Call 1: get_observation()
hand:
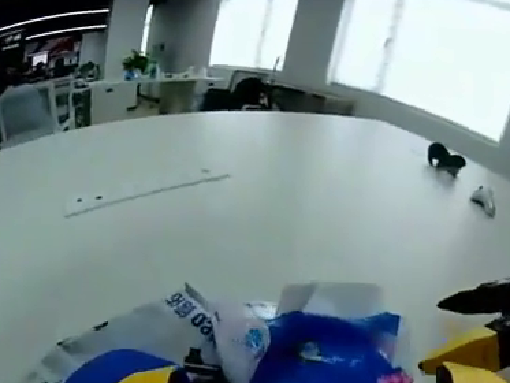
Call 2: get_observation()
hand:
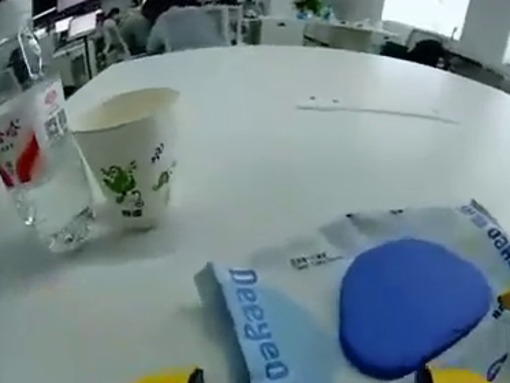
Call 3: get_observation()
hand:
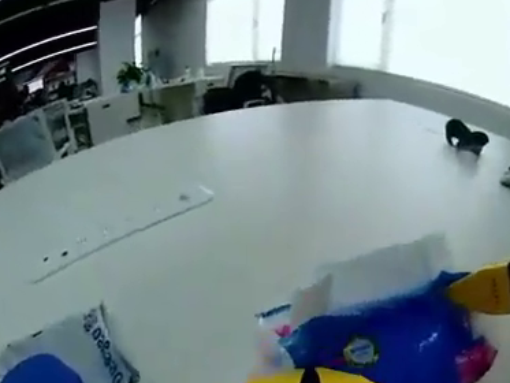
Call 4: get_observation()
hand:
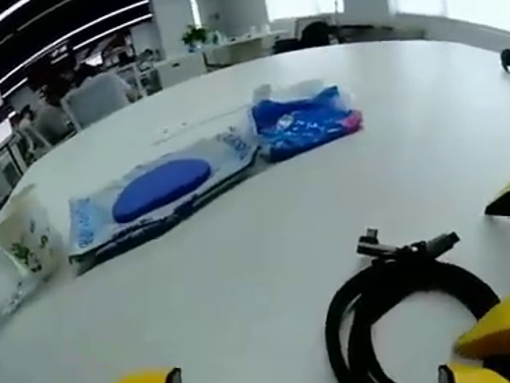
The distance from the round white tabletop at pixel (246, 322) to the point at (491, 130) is 38.3 cm.
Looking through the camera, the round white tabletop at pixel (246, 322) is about 15.2 cm away.
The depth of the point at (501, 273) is 13.0 cm.
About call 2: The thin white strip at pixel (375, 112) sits 38.3 cm from the camera.
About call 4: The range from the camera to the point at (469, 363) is 9.4 cm.
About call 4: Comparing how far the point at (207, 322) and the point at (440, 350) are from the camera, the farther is the point at (207, 322).
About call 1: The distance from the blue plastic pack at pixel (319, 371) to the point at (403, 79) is 262.4 cm.
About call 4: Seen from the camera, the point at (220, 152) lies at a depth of 31.5 cm.
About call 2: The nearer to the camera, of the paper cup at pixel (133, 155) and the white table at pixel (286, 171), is the paper cup.
